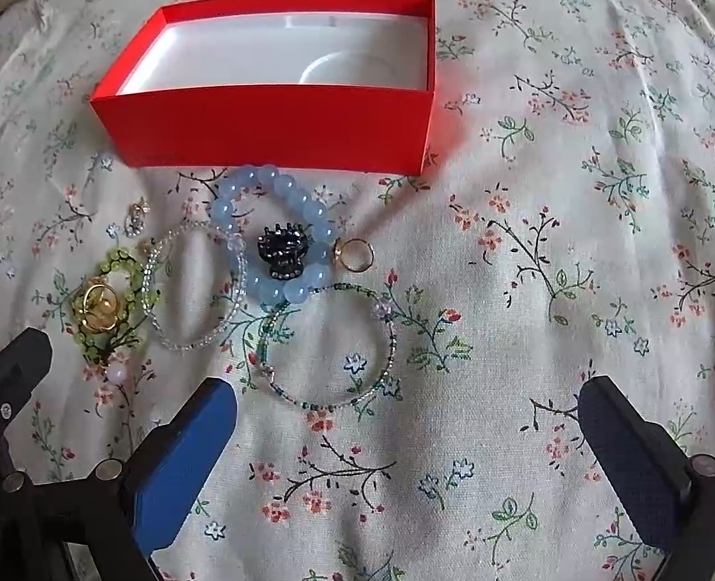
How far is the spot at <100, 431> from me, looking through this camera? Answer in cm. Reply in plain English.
Seen from the camera, the spot at <100, 431> lies at a depth of 16.8 centimetres.
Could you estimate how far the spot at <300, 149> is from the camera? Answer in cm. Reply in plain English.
Seen from the camera, the spot at <300, 149> lies at a depth of 19.6 centimetres.
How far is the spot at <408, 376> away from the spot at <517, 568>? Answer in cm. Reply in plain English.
Measured point to point, the spot at <408, 376> and the spot at <517, 568> are 10.1 centimetres apart.
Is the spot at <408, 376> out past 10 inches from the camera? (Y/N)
N
